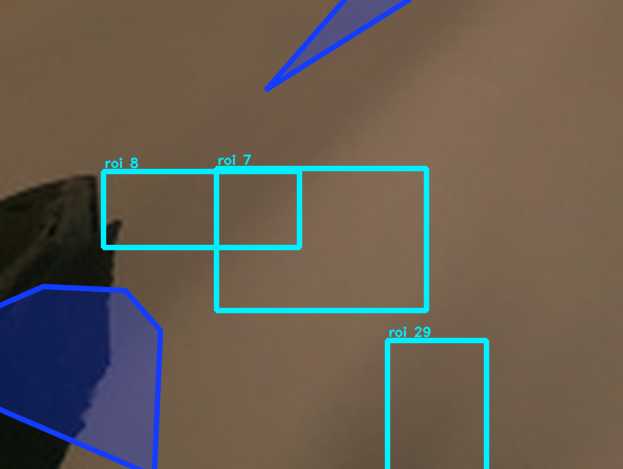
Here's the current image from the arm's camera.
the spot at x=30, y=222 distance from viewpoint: 8.5 cm
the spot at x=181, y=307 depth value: 20.3 cm
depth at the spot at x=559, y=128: 23.6 cm
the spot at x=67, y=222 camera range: 8.7 cm
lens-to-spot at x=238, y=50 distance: 24.3 cm
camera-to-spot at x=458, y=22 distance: 25.4 cm
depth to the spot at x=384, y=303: 20.7 cm
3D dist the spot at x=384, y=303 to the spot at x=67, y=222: 12.8 cm
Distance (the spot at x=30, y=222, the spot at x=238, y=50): 16.6 cm
